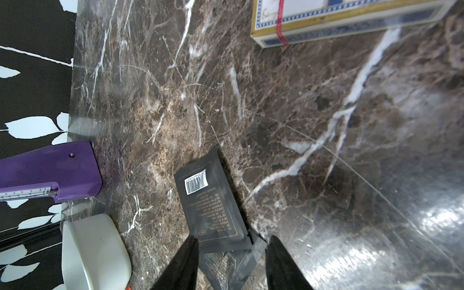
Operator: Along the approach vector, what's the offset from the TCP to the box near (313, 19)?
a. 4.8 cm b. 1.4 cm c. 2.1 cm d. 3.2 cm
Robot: a
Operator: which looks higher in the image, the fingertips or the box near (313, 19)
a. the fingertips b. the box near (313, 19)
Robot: b
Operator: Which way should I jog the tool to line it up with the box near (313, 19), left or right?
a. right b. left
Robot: a
